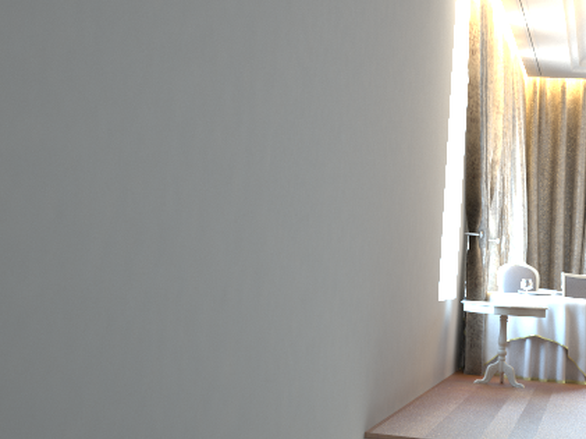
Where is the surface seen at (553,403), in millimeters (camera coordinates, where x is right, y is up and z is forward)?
(2205, -1545, 10649)

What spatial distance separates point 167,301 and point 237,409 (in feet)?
3.47

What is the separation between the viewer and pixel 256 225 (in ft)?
17.0

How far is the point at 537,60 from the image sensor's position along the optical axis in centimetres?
1736

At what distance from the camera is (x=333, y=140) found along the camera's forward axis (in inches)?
258

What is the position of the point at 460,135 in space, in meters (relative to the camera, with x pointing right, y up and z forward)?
(1.73, 0.87, 12.75)

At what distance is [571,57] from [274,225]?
1252cm

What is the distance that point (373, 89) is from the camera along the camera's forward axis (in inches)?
299

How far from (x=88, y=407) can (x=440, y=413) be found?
605 cm

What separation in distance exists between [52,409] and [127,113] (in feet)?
2.96

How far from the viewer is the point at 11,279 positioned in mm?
3059

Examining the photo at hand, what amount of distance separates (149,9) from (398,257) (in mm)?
5363

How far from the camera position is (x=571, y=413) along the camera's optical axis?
10.0 m

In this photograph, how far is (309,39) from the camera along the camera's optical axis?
232 inches

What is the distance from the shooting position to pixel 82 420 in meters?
3.56

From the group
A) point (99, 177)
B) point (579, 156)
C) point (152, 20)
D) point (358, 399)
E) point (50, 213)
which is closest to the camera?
point (50, 213)

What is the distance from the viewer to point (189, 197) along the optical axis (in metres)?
4.33

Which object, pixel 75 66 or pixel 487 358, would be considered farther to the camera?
pixel 487 358

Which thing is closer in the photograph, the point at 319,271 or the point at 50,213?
the point at 50,213

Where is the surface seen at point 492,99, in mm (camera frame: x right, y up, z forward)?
(2214, 1332, 13664)

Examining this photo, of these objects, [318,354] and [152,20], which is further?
[318,354]

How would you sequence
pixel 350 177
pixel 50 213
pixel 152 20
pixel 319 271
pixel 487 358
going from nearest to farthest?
1. pixel 50 213
2. pixel 152 20
3. pixel 319 271
4. pixel 350 177
5. pixel 487 358

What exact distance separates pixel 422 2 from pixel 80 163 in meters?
6.35
